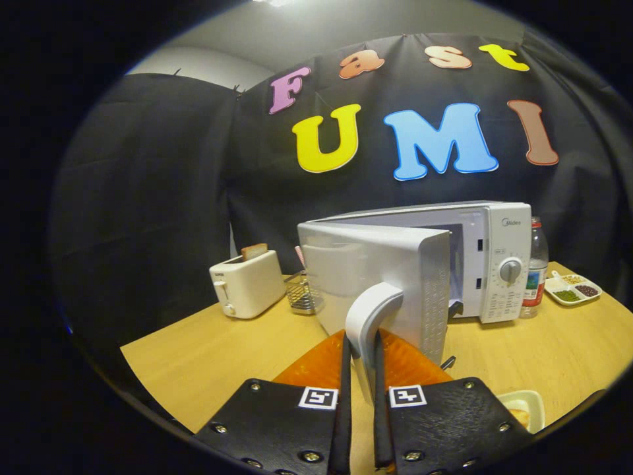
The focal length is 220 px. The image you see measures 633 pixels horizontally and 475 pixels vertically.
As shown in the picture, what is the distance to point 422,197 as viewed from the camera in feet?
1.977

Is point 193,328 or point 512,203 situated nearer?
point 512,203

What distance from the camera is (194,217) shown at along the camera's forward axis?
2.887 ft

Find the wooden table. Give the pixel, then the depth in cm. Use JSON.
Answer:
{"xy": [212, 344], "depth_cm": 41.6}

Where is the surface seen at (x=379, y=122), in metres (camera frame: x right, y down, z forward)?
(0.195, -0.468, 0.635)

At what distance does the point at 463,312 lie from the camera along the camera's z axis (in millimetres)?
307

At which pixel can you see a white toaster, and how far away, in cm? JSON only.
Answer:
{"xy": [246, 284], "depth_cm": 51.6}

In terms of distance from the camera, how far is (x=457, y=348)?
0.806 feet

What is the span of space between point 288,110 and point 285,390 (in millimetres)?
1085

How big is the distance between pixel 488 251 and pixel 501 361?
0.203m

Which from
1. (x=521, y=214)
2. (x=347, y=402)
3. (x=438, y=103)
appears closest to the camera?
(x=347, y=402)

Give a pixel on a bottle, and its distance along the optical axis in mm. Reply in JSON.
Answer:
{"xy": [535, 267], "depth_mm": 217}

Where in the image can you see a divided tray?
(572, 289)

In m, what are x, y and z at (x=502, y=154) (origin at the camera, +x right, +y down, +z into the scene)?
(0.545, -0.310, 0.429)

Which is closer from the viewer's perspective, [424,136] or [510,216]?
[510,216]

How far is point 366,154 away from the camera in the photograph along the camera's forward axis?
2.231 ft

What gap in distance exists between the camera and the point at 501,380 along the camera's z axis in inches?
5.44

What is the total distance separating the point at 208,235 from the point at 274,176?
43.5 cm

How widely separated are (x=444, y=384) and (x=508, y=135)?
78.1 cm

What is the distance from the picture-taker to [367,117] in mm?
657

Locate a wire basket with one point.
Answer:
(300, 293)

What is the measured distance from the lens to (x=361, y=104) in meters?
0.663

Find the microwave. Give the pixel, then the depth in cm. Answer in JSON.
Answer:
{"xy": [489, 257], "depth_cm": 24.4}
